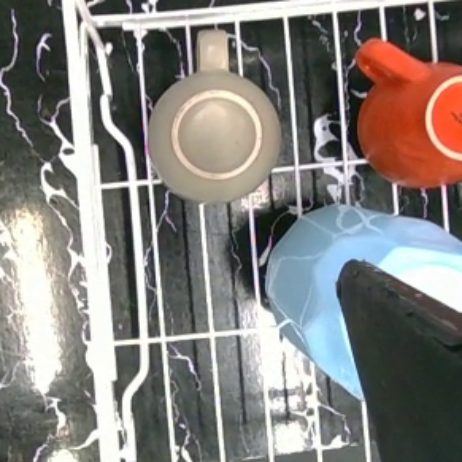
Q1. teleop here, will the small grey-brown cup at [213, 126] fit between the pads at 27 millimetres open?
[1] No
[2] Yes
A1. 1

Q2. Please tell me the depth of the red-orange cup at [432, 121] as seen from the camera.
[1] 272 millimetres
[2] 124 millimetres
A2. 1

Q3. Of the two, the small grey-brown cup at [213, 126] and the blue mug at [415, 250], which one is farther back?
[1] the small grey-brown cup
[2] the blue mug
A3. 1

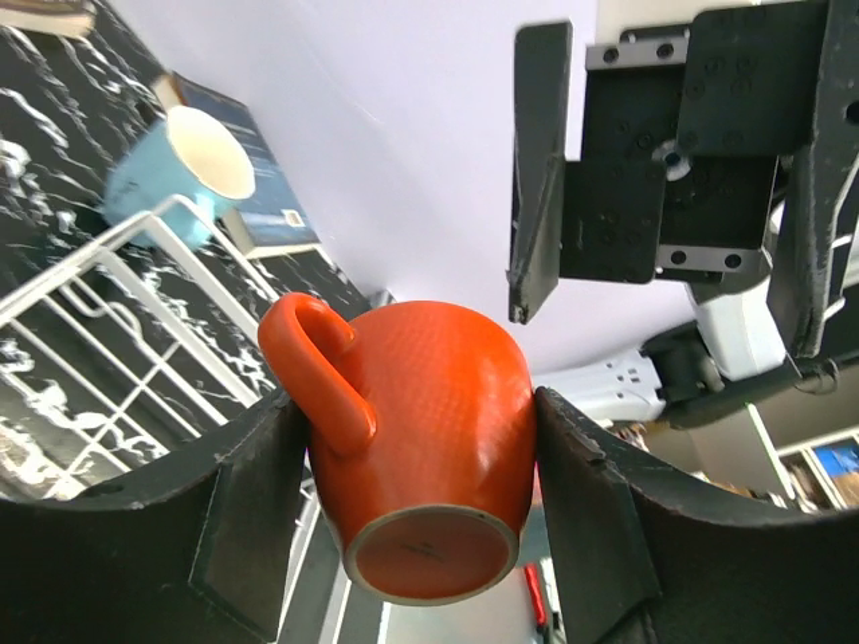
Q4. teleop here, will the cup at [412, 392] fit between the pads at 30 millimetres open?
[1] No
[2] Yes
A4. 1

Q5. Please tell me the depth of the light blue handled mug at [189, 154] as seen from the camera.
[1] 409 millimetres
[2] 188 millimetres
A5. 1

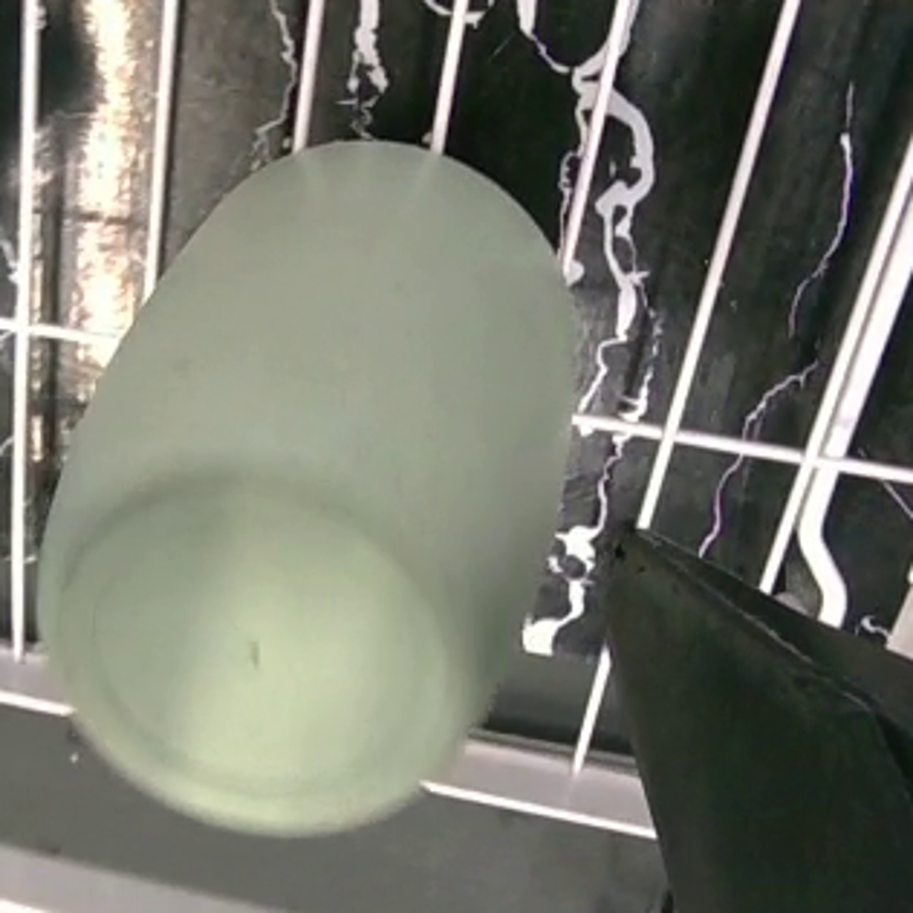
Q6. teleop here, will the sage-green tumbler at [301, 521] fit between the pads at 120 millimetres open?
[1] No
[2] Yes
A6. 2

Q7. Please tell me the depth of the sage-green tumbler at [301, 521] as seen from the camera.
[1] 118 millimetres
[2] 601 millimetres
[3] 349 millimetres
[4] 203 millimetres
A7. 1

